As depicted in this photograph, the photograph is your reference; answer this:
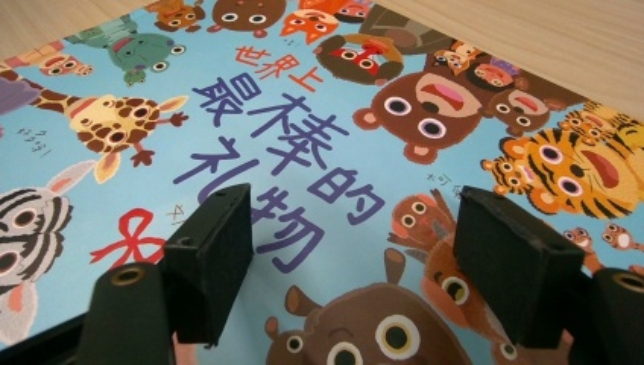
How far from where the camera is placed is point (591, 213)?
11.3 cm

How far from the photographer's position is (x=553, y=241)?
60mm

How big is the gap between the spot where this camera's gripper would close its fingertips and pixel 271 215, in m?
0.026

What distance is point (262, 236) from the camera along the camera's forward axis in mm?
108

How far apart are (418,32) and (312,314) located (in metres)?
0.154

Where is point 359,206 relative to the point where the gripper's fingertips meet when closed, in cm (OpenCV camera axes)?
(0.4, 0.2, 0.3)

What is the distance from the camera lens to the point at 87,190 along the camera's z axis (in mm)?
118

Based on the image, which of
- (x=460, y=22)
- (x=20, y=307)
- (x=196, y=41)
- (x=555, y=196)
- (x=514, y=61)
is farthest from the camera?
(x=460, y=22)

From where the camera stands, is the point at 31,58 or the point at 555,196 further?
the point at 31,58

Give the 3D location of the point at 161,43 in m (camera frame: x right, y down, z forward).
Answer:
(-0.083, -0.072, 0.170)

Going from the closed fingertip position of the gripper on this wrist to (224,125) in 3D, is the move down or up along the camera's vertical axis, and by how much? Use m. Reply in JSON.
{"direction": "up", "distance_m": 0.030}

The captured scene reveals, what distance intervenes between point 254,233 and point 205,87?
0.079m

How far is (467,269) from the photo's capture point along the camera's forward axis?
9.6 cm

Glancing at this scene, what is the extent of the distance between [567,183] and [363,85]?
0.089 m

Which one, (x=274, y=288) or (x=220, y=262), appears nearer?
(x=220, y=262)

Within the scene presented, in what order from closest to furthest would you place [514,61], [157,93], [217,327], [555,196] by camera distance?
[217,327] → [555,196] → [157,93] → [514,61]

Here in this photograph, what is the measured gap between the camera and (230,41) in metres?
0.171

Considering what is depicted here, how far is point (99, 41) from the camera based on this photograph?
0.559ft

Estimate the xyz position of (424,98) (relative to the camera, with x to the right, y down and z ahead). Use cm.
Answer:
(4.6, -3.7, 14.7)

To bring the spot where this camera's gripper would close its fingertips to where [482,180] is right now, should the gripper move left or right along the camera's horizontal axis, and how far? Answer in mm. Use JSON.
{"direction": "right", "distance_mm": 50}

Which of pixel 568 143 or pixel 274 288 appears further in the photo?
pixel 568 143

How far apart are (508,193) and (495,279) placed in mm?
55

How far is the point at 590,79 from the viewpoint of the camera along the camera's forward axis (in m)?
0.200

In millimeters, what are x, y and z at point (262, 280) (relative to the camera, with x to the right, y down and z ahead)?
(-18, 30, 100)

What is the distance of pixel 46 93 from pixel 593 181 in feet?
0.751

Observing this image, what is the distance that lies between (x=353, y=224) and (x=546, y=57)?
196 mm

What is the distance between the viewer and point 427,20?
0.242 m
